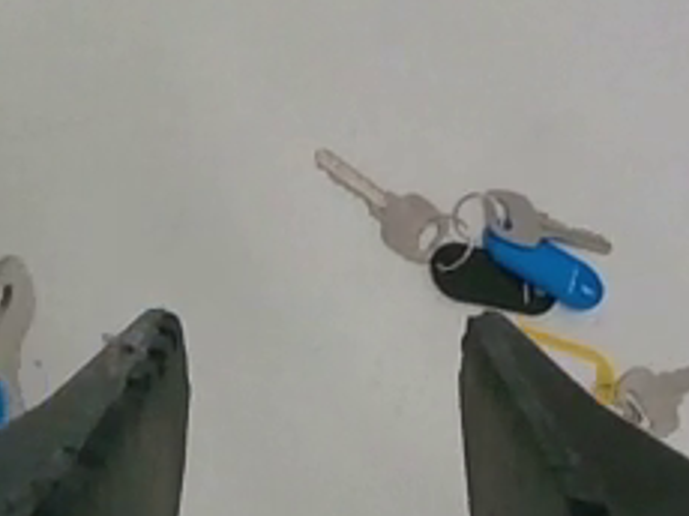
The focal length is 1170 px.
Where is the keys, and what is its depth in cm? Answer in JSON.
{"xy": [534, 271], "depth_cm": 41.1}
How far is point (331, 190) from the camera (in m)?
0.403
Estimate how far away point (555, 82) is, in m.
0.465
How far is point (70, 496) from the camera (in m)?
0.087
